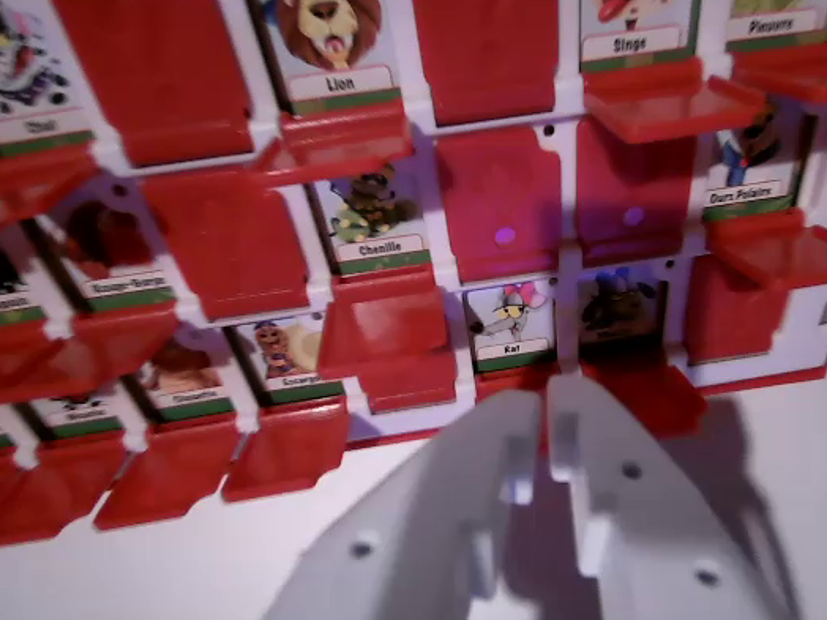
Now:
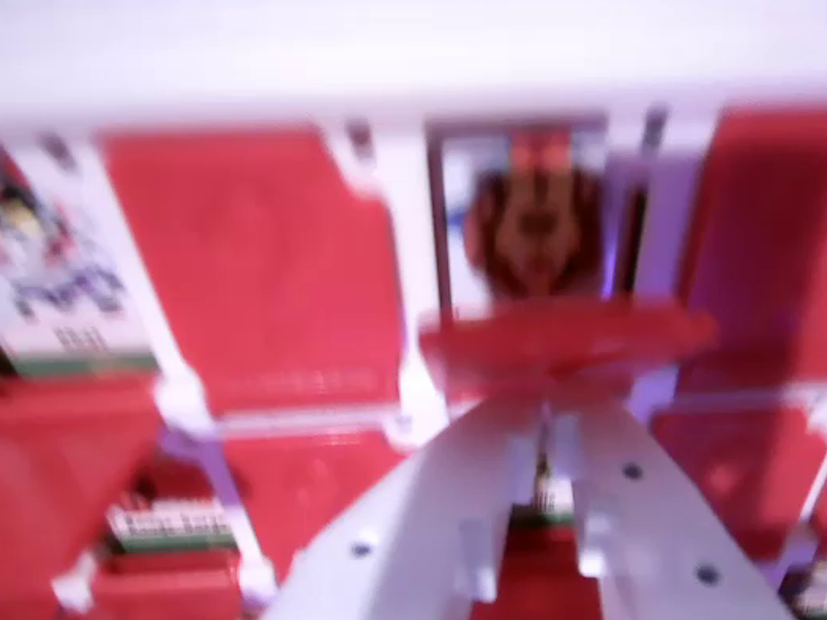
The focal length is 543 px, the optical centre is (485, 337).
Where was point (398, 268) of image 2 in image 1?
[228, 39]
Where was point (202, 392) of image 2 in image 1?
[121, 144]
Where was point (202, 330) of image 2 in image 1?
[113, 95]
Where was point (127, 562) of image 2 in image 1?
[98, 315]
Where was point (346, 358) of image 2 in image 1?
[209, 111]
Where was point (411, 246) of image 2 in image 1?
[232, 22]
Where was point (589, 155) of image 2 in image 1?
out of view
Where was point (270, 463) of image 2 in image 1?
[177, 204]
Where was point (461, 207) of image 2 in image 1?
out of view
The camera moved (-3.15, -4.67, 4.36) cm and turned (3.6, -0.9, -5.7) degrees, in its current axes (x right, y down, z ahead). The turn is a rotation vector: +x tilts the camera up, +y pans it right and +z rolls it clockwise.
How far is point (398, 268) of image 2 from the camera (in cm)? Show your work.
Same point in image 1: (228, 39)
Lens distortion: small
Without the rotation = (228, 39) rotated by (-3.6, 0.9, 5.7) degrees = (274, 61)
Disparity in y = 61 - 268 = -207 px
Pixels from centre = 61 - 337 = -276 px
Depth = (focal length × move down - pixels from centre × move ahead) / disparity = (543 × (-4.67) - (-276) × 4.36) / (-207) = (-2535.81 - (-1203.36)) / (-207) = -1332.45 / (-207) = 6.4 cm
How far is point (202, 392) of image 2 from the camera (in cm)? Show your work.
Same point in image 1: (121, 144)
Lens distortion: small
Without the rotation = (121, 144) rotated by (-3.6, 0.9, 5.7) degrees = (159, 150)
Disparity in y = 150 - 392 = -242 px
Pixels from centre = 150 - 337 = -187 px
Depth = (focal length × move down - pixels from centre × move ahead) / disparity = (543 × (-4.67) - (-187) × 4.36) / (-242) = (-2535.81 - (-815.32)) / (-242) = -1720.49 / (-242) = 7.1 cm
